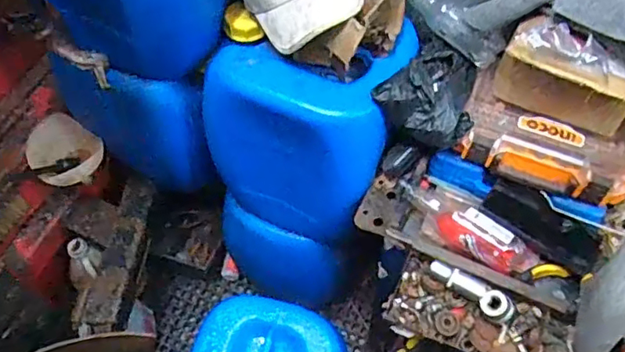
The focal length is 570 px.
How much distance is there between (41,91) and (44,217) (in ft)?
0.899

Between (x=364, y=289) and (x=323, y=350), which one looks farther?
(x=364, y=289)

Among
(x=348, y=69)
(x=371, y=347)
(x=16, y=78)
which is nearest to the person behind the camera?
(x=348, y=69)

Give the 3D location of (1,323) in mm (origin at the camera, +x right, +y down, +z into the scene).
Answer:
(-631, 300, 1145)

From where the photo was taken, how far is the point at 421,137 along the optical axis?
0.806 meters

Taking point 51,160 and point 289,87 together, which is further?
point 51,160

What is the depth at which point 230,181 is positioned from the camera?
106.2cm

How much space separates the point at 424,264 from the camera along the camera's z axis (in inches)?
32.50

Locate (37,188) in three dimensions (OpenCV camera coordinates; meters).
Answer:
(-0.594, 0.028, 1.222)

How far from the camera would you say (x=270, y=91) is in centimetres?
81.5

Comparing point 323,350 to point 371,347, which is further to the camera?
point 371,347

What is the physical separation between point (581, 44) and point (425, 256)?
0.346 m

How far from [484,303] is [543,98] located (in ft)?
1.018

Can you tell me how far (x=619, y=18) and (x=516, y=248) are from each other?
0.314m

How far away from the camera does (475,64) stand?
86.5 cm

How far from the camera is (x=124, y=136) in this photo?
1.116m

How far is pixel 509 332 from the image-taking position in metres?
0.774

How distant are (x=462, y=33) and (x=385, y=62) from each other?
0.124 metres

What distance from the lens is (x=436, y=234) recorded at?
0.850 metres

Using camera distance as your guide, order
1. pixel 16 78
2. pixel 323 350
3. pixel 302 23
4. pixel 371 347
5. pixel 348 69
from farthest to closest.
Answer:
pixel 371 347, pixel 16 78, pixel 323 350, pixel 348 69, pixel 302 23

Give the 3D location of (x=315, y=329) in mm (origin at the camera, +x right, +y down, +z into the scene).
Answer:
(5, 286, 1051)

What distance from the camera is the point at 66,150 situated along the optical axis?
1176 millimetres

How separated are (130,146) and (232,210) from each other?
0.242 m
